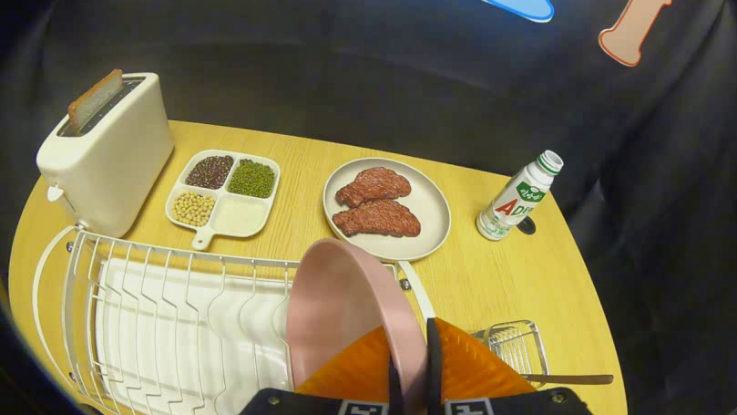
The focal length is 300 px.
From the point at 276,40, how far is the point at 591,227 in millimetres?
911

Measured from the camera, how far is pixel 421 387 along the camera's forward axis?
9.1cm

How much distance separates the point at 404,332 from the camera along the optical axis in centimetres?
11.1

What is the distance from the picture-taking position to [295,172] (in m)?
0.458

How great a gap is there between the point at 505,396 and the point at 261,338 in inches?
10.88

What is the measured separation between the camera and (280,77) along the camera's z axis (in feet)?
1.471

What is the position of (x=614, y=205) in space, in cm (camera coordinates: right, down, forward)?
(65.1, -0.4, 60.1)

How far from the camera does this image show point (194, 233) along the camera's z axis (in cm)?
34.1

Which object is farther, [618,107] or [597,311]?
[618,107]

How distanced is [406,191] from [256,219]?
0.230 meters

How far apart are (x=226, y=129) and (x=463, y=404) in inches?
22.37

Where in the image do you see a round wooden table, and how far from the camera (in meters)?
(503, 287), 0.392 meters

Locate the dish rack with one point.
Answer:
(162, 321)

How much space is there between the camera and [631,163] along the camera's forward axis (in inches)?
21.31

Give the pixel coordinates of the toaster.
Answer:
[107, 151]

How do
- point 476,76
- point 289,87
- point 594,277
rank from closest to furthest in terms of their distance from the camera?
point 476,76 → point 289,87 → point 594,277

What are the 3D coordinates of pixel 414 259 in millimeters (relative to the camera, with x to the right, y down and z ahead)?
(57, 77, 374)

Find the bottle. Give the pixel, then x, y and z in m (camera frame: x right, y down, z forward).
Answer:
(518,196), at (0.206, -0.017, 0.374)

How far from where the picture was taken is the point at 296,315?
0.756ft

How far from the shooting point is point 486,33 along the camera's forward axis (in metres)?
0.362

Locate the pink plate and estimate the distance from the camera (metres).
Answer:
(336, 306), 0.213 metres

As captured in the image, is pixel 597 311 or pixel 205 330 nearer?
pixel 205 330
